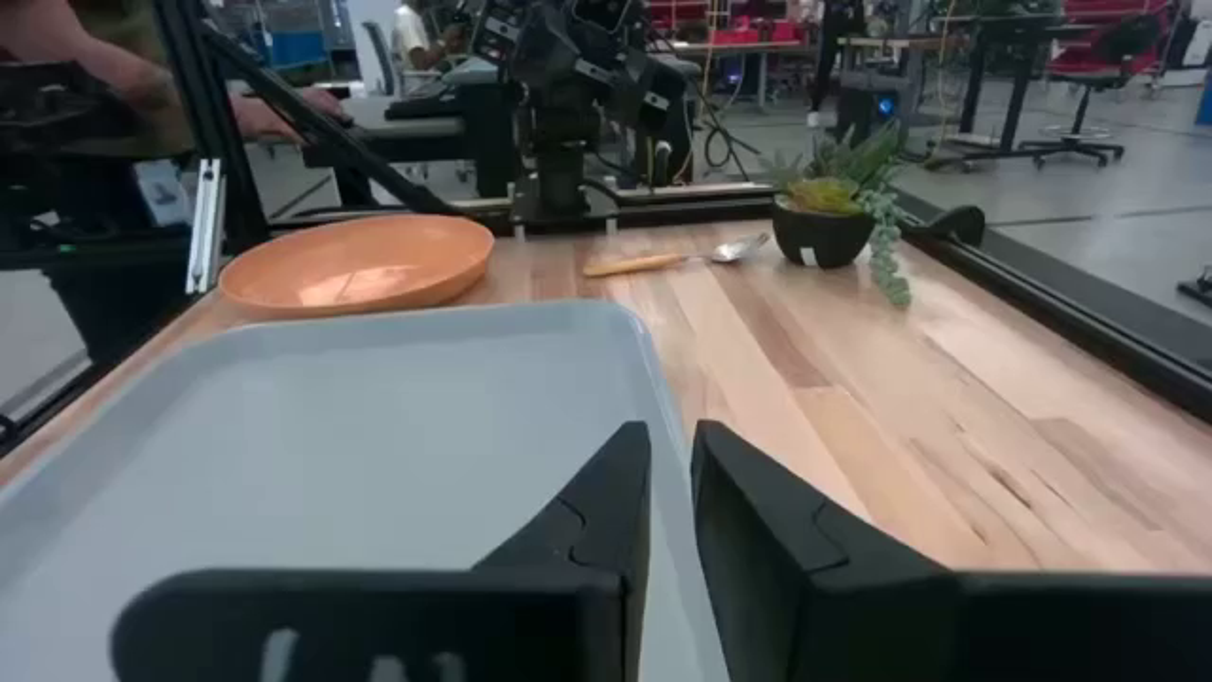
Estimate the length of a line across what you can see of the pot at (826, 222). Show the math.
Physical span: about 8.7 cm
Edge pixels: (773, 230), (865, 243)
Apparent span = sqrt((865 - 773)^2 + (243 - 230)^2) = 93 px
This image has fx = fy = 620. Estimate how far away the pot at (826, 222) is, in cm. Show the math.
Distance = focal length * physical span / apparent span = 620 * 8.7 / 93 = 58.0 cm
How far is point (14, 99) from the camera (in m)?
0.664
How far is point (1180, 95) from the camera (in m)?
4.597
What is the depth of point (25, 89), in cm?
66.6
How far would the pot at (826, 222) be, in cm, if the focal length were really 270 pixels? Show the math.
Distance = focal length * physical span / apparent span = 270 * 8.7 / 93 = 25.3 cm
